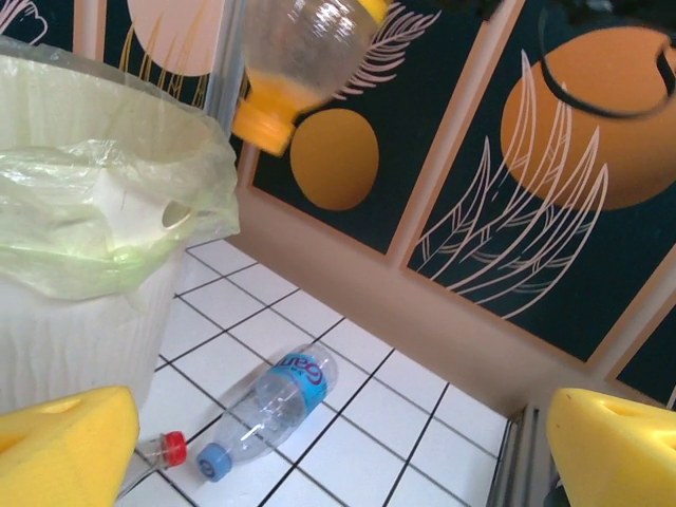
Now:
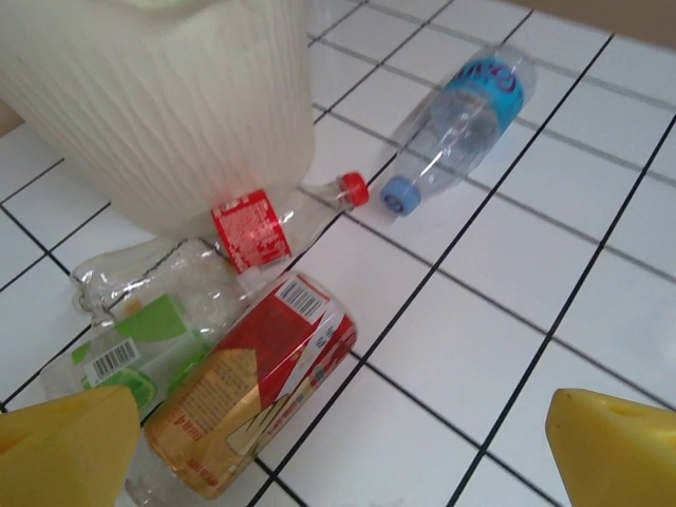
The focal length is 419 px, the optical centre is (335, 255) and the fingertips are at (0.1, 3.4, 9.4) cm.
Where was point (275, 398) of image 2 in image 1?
out of view
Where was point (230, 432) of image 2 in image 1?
out of view
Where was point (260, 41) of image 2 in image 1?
[131, 321]
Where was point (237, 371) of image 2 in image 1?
out of view
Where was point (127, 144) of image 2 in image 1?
out of view
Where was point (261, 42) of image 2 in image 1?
[132, 322]
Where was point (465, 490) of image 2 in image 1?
out of view
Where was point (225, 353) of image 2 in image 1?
out of view
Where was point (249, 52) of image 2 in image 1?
[120, 327]
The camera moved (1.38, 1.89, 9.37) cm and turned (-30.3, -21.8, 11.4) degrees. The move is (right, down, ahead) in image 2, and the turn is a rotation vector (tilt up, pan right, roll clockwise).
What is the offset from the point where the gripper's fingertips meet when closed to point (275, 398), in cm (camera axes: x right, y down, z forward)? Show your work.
In image 1: out of view, so can't triangulate
Depth by eye ≈ 25.0 cm
Right of the camera = (x - centre x) · depth / focal length = (275 - 335) · 25.0 / 419 = -3.6 cm
Down from the camera = (y - centre y) · depth / focal length = (398 - 255) · 25.0 / 419 = 8.5 cm
Offset = (right, down, depth) - fingertips = (-3.6, 8.5, 25.0) - (0.1, 3.4, 9.4) = (-3.7, 5.1, 15.6) cm
Is that point where the fingertips would close? no
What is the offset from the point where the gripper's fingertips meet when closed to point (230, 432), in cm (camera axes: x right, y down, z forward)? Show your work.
In image 1: out of view, so can't triangulate
Depth by eye ≈ 24.1 cm
Right of the camera = (x - centre x) · depth / focal length = (230 - 335) · 24.1 / 419 = -6.0 cm
Down from the camera = (y - centre y) · depth / focal length = (432 - 255) · 24.1 / 419 = 10.2 cm
Offset = (right, down, depth) - fingertips = (-6.0, 10.2, 24.1) - (0.1, 3.4, 9.4) = (-6.1, 6.8, 14.7) cm
Is that point where the fingertips would close? no
